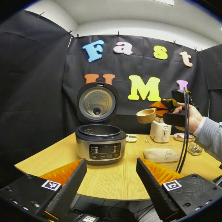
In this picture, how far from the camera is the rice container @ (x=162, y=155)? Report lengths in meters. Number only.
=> 0.427
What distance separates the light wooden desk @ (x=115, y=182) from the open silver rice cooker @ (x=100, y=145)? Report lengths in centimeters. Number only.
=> 16.8
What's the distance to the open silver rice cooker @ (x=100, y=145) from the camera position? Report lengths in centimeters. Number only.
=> 36.6
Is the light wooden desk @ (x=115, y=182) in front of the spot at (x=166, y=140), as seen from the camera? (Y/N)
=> Y
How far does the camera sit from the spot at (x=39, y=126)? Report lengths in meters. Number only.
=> 0.808
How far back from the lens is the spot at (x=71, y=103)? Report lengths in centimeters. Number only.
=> 106.6
